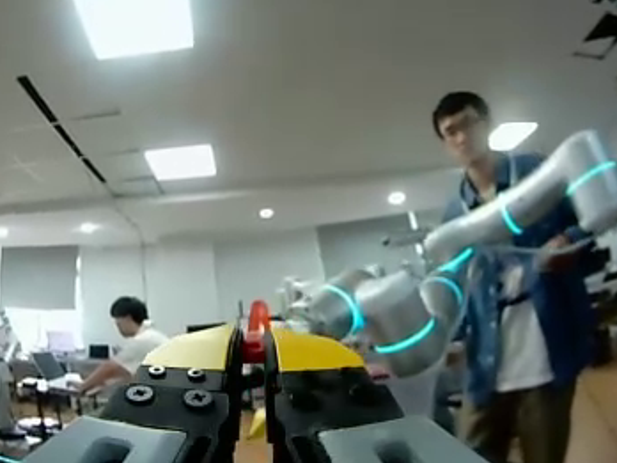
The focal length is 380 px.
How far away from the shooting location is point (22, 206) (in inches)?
133.57

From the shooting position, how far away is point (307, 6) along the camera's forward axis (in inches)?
70.18

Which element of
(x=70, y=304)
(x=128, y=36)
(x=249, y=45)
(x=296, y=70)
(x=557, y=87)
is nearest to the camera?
(x=128, y=36)

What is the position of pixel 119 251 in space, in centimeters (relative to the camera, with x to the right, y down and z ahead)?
(-272.3, 36.3, 500.4)

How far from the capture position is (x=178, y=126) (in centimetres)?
267.9

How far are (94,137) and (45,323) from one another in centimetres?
379.0

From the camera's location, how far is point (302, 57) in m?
2.213

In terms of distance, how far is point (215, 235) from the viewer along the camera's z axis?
16.969ft

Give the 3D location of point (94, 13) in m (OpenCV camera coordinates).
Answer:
(-1.028, -1.038, 1.379)

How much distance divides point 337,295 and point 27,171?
347.1 cm

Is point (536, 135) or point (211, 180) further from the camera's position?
point (536, 135)

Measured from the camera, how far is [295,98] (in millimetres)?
2641

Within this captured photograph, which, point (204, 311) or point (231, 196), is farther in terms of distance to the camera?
point (204, 311)

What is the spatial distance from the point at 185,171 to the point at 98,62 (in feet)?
5.271

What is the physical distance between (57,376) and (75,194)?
86.09 inches

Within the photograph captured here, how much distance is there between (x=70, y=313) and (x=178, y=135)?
12.225 ft

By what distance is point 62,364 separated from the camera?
4.074 metres

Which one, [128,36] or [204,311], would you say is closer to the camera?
[128,36]

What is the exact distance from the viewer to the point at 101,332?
4.686m

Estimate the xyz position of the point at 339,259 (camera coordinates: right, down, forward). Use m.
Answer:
(0.432, 0.399, 5.208)

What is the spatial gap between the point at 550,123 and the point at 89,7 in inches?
197.22

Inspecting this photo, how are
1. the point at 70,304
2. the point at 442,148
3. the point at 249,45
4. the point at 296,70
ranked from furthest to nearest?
the point at 70,304, the point at 442,148, the point at 296,70, the point at 249,45

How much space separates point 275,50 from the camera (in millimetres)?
2094
